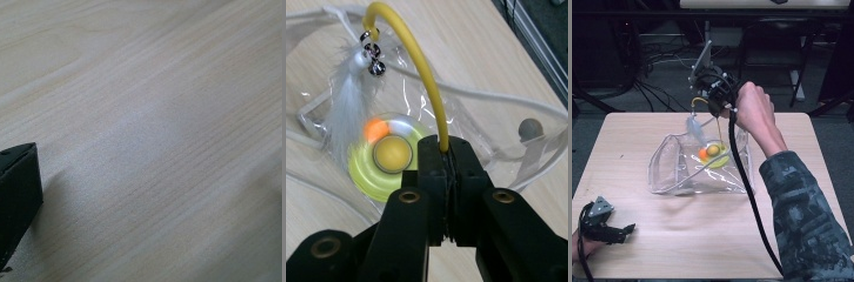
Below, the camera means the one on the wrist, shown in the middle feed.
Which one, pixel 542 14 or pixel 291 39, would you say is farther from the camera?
pixel 542 14

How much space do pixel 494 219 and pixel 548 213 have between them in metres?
0.441

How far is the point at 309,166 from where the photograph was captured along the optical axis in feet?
1.149

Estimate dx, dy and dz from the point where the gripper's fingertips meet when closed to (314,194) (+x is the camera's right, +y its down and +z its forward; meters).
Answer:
(-0.162, 0.068, 0.237)

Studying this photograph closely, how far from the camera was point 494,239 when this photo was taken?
0.206 ft

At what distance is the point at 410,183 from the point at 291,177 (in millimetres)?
309

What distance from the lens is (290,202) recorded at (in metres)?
0.341

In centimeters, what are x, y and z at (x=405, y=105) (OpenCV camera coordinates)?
(-3.4, -5.5, 39.2)

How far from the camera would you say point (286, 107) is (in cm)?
34.7

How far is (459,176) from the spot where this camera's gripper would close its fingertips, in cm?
3.1

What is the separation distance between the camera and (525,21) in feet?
4.025

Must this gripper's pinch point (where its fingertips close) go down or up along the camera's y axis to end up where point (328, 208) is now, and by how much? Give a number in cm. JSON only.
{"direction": "down", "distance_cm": 8.8}

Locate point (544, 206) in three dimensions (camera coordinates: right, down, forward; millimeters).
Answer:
(203, 112, 444)

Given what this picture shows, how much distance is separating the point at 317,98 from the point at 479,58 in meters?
0.265

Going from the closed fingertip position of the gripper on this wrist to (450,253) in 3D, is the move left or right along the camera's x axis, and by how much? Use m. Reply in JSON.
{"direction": "right", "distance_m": 0.030}

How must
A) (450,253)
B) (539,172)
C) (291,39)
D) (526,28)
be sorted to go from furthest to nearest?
(526,28) → (450,253) → (291,39) → (539,172)

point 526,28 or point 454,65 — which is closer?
point 454,65

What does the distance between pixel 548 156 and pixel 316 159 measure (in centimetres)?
29.1

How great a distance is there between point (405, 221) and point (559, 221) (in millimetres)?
469

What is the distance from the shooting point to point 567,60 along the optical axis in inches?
49.92

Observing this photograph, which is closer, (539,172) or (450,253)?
(539,172)

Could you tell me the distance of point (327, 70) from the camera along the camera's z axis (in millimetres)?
365

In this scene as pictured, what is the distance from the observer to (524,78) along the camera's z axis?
1.475 feet

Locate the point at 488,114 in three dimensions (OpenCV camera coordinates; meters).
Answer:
(0.102, -0.044, 0.427)

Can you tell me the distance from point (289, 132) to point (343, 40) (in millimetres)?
162

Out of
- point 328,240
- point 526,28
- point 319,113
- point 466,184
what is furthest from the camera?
point 526,28

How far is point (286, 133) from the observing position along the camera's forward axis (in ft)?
0.987
